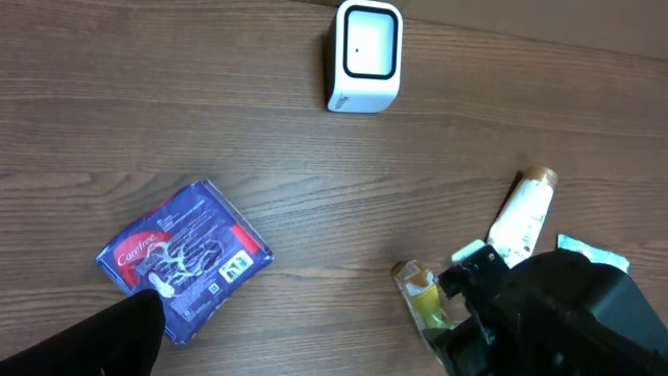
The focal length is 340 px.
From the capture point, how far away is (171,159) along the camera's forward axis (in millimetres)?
409

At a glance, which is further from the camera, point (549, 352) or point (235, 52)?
point (235, 52)

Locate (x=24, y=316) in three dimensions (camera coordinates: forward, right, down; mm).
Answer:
(346, -321, 132)

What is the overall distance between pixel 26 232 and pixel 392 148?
449 millimetres

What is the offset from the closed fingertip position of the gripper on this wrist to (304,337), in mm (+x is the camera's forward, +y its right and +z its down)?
(329, -39, 153)

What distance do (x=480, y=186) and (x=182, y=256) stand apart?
1.434 ft

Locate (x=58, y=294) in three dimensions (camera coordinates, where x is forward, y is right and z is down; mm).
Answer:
(357, -295, 112)

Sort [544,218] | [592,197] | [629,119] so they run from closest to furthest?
[544,218], [592,197], [629,119]

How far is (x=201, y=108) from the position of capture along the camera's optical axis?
1.403 ft

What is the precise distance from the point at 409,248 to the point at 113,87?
43.3 centimetres

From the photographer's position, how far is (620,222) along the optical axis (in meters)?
0.615

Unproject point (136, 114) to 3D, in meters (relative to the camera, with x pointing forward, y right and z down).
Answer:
(0.404, -0.241, -0.090)

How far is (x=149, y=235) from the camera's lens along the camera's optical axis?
0.340m

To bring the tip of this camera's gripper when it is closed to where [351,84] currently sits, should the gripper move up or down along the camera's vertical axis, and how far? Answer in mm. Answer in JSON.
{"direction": "up", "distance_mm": 165}

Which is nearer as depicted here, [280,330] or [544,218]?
[280,330]

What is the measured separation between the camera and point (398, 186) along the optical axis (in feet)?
1.617

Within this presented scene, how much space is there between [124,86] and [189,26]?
4.44 inches

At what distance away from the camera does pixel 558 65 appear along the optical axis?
0.626 m

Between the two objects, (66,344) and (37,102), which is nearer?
(66,344)

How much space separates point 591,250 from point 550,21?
0.425 metres

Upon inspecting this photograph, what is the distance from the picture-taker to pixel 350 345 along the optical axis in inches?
17.33

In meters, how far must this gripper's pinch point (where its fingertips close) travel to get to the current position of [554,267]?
0.198

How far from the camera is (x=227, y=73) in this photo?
1.453 feet

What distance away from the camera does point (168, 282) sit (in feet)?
1.103

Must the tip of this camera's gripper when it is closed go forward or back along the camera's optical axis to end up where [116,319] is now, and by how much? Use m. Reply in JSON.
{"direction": "back", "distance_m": 0.022}

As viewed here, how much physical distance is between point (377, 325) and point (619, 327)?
1.023 feet

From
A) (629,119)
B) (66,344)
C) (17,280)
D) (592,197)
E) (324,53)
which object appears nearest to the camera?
(66,344)
